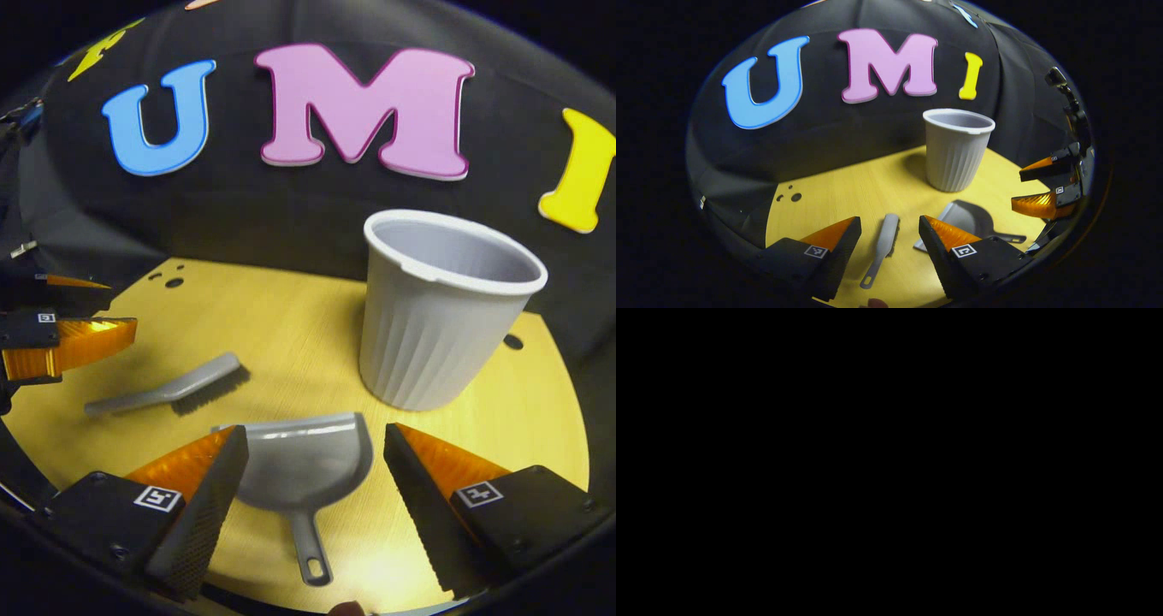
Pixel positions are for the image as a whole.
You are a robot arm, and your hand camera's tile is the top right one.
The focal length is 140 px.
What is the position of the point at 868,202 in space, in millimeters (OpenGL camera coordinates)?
(-62, -155, -379)

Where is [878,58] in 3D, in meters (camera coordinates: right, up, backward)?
(-0.024, 0.267, -0.251)

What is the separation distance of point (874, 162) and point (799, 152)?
0.957 feet

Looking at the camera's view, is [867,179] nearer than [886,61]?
No

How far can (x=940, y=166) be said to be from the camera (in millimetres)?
358

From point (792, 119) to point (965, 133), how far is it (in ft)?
1.332

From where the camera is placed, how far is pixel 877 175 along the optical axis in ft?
1.572

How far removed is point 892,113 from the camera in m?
0.385

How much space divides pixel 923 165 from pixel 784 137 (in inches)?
19.15

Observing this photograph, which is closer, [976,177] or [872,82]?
[872,82]

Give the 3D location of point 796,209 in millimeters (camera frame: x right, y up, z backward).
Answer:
(-309, -201, -347)

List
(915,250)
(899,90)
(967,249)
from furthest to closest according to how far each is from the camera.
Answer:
(899,90) > (915,250) > (967,249)

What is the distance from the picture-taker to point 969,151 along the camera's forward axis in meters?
0.283

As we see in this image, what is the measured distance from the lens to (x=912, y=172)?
0.491 metres

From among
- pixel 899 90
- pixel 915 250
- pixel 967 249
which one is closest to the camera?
pixel 967 249

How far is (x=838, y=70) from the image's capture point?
0.778 feet

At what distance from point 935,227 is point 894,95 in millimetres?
364

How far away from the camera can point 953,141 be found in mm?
287

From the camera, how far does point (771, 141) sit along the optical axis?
27.5 centimetres

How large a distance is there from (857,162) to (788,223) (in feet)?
1.148

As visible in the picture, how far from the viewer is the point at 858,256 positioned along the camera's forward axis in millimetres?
232

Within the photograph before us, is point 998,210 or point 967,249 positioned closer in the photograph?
point 967,249

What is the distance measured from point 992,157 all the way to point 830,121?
2.314 ft
